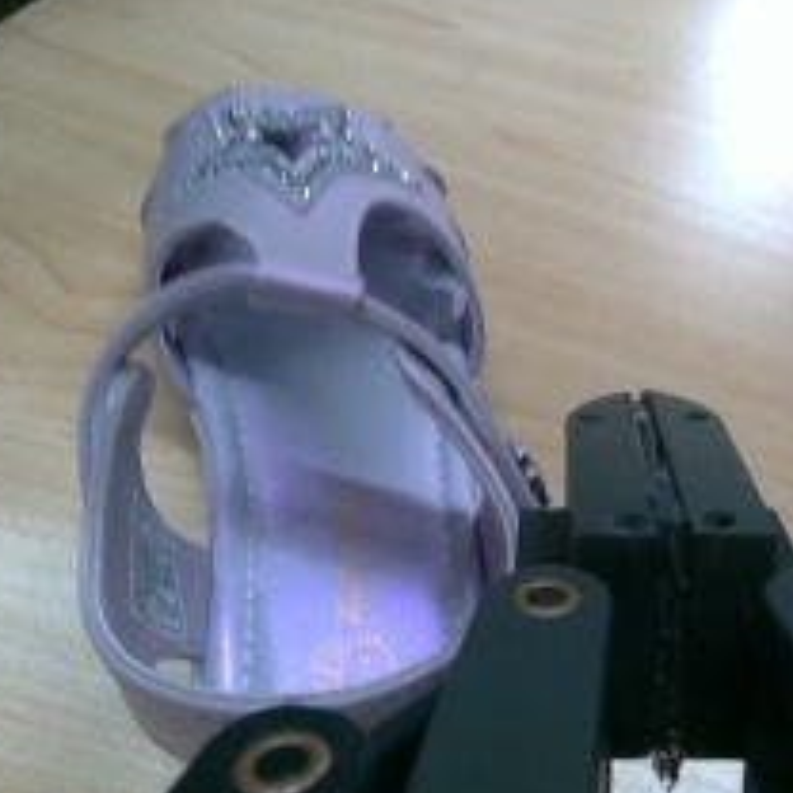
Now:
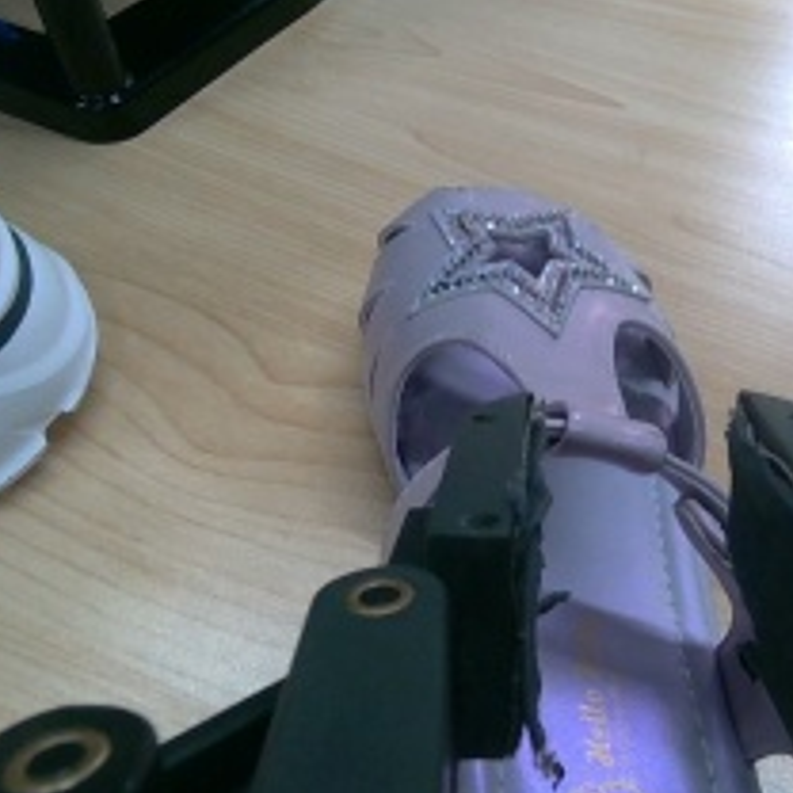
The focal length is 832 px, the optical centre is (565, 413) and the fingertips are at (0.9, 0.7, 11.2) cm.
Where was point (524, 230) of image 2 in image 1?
[296, 123]
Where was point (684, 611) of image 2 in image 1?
[450, 484]
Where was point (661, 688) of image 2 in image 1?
[419, 554]
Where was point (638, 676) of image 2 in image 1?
[397, 543]
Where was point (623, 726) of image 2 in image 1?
[375, 588]
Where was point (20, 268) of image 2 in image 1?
out of view
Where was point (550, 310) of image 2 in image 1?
[301, 191]
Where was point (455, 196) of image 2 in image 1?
[235, 93]
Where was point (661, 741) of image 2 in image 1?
[413, 601]
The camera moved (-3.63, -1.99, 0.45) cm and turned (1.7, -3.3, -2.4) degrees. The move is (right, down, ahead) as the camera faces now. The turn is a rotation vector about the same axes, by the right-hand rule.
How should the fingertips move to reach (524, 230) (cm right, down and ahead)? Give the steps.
Same point in image 1: (296, 123)
Lens distortion: small
With the camera's turn undone = (296, 123) rotated by (-1.7, 3.3, 2.4) degrees = (362, 145)
Parallax in x = 362 − 524 = -162 px
Pixels from centre = 362 − 565 = -203 px
Depth = (focal length × move right − pixels from centre × move ahead) ÷ parallax = (832 × (-3.63) − (-203) × 0.45) ÷ (-162) = (-3020.16 − (-91.35)) ÷ (-162) = -2928.81 ÷ (-162) = 18.1 cm
Right of the camera = (x − centre x) × depth ÷ focal length = (524 − 565) × 18.1 ÷ 832 = -0.9 cm
Down from the camera = (y − centre y) × depth ÷ focal length = (230 − 413) × 18.1 ÷ 832 = -4.0 cm
From the fingertips = (right, down, depth) − fingertips = (-0.9, -4.0, 18.1) − (0.9, 0.7, 11.2) = (-1.8, -4.7, 6.9) cm
If I closed now, would that point be between the fingertips? no
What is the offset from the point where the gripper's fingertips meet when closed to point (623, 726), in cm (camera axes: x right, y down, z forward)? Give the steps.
Same point in image 1: (375, 588)
Lens distortion: small
With the camera's turn undone = (375, 588) rotated by (-1.7, 3.3, 2.4) degrees = (416, 605)
Parallax in x = 416 − 623 = -207 px
Pixels from centre = 416 − 565 = -149 px
Depth = (focal length × move right − pixels from centre × move ahead) ÷ parallax = (832 × (-3.63) − (-149) × 0.45) ÷ (-207) = (-3020.16 − (-67.05)) ÷ (-207) = -2953.11 ÷ (-207) = 14.3 cm
Right of the camera = (x − centre x) × depth ÷ focal length = (623 − 565) × 14.3 ÷ 832 = 1.0 cm
Down from the camera = (y − centre y) × depth ÷ focal length = (726 − 413) × 14.3 ÷ 832 = 5.4 cm
From the fingertips = (right, down, depth) − fingertips = (1.0, 5.4, 14.3) − (0.9, 0.7, 11.2) = (0.1, 4.7, 3.1) cm
If I closed now, would that point be between the fingertips? no
